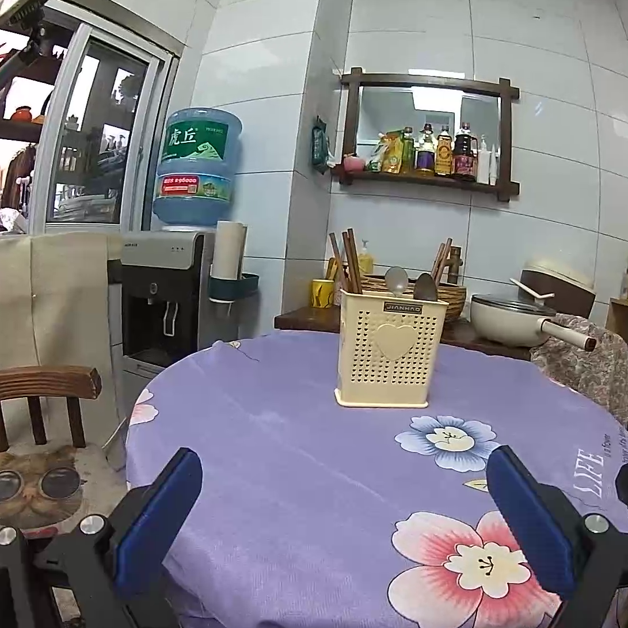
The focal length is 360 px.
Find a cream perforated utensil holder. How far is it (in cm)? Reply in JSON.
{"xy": [389, 336], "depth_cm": 46.9}
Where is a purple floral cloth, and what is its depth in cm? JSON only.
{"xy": [347, 541], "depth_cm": 23.8}
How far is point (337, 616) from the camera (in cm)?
17.3
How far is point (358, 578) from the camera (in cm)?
20.2
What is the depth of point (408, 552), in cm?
22.9
